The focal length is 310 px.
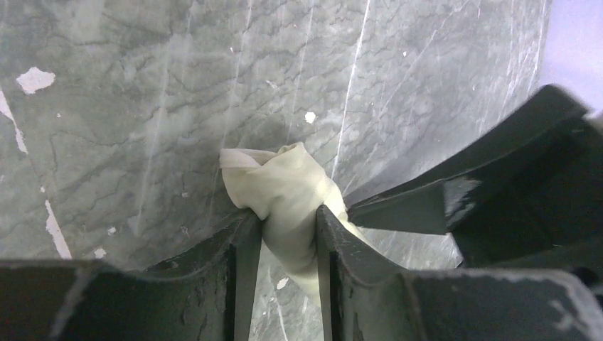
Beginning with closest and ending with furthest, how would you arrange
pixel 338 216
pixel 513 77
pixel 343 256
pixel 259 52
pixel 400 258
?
1. pixel 343 256
2. pixel 259 52
3. pixel 338 216
4. pixel 400 258
5. pixel 513 77

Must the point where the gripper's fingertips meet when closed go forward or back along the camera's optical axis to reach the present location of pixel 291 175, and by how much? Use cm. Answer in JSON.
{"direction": "back", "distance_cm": 1.9}

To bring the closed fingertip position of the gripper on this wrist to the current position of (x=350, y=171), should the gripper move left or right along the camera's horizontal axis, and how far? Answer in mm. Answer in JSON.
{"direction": "right", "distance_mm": 38}

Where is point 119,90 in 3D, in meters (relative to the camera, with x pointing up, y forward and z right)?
(0.028, 0.104, -0.062)

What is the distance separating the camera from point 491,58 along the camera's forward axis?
0.32 m

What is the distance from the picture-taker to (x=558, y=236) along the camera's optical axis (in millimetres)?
141

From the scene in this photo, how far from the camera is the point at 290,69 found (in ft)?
0.49

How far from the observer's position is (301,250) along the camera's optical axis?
14.1cm

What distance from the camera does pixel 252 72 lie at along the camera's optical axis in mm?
137

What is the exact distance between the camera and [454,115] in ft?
0.94

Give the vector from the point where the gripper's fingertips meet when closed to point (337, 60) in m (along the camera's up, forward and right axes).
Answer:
(0.080, 0.021, 0.026)

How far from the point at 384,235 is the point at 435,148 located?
0.09m

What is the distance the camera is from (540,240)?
148mm

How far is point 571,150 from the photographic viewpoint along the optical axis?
142 millimetres

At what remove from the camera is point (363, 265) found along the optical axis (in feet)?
0.25

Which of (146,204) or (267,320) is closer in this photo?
(146,204)

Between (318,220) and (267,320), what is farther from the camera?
(267,320)

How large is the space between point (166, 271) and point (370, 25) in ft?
0.57

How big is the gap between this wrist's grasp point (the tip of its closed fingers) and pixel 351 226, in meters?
0.04

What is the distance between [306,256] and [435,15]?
0.673 ft

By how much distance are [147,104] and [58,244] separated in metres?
0.06

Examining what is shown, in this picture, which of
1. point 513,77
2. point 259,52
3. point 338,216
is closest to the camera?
point 259,52

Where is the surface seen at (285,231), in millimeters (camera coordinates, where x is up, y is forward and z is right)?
(-26, 135, -7)

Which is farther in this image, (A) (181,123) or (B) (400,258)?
(B) (400,258)

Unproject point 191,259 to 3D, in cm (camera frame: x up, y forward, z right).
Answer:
(-2.3, 8.0, -2.8)

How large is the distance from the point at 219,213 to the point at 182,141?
3.7 cm

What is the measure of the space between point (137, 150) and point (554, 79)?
61.5cm
